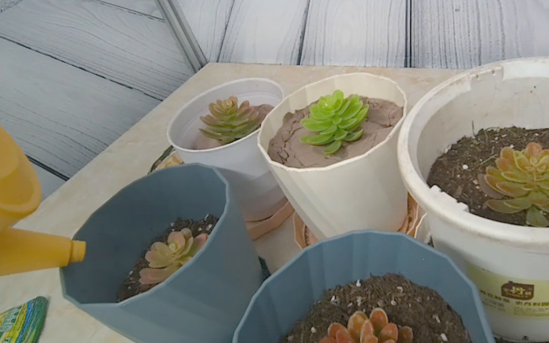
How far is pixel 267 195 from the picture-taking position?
0.43 metres

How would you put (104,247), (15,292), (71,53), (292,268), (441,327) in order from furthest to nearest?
(71,53), (15,292), (104,247), (292,268), (441,327)

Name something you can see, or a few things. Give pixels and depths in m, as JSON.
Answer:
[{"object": "pink-green succulent", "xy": [170, 255], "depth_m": 0.340}]

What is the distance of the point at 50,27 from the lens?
753mm

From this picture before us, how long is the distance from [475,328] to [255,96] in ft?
1.10

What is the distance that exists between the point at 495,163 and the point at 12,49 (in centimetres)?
76.3

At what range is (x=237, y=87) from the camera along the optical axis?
0.47 metres

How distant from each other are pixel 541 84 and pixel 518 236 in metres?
0.15

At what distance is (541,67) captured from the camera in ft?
0.84

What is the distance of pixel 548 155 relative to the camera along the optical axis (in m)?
0.22

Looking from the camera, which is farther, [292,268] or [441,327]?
[292,268]

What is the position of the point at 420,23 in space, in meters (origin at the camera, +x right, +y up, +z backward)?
(0.223, 0.207, -0.556)

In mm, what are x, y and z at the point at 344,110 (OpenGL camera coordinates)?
(62, 48, -325)

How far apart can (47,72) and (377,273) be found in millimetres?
720

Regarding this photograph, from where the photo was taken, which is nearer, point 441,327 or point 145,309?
point 441,327

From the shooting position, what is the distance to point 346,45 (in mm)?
663

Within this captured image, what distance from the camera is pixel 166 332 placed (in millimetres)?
299

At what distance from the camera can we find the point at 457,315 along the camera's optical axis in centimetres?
20.6
